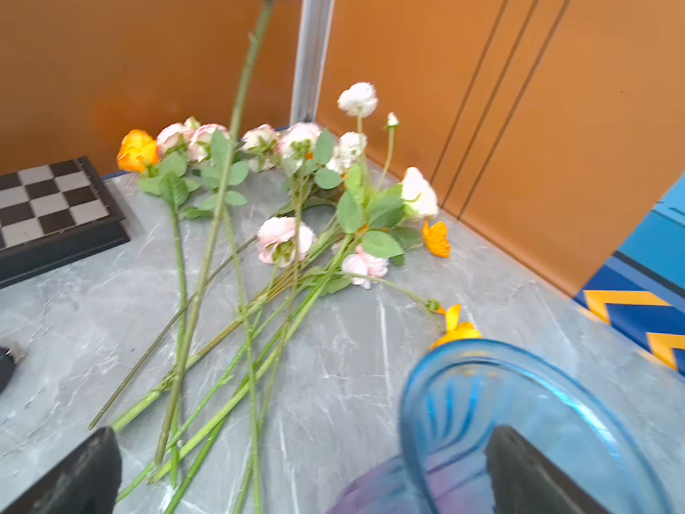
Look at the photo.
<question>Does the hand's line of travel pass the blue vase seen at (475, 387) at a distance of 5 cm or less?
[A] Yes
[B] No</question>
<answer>[B]</answer>
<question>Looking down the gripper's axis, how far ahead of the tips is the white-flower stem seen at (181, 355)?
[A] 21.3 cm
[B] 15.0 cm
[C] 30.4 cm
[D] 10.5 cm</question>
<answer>[A]</answer>
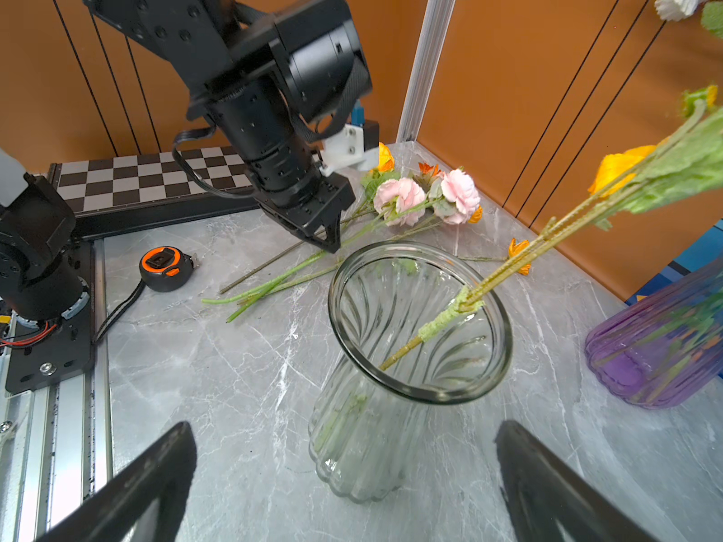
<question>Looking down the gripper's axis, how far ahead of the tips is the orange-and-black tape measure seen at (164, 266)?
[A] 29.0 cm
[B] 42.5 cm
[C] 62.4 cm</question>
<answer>[A]</answer>
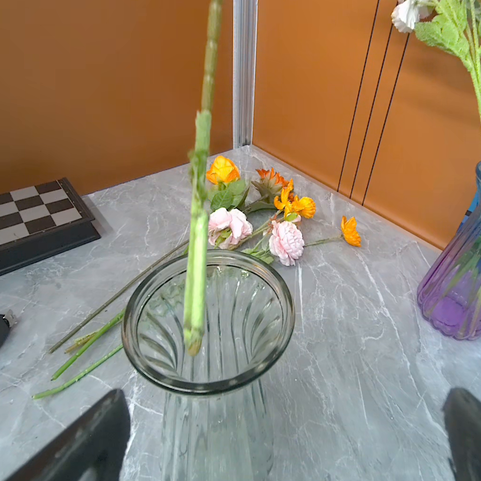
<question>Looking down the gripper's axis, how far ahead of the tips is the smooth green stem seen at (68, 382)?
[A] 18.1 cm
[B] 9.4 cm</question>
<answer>[A]</answer>
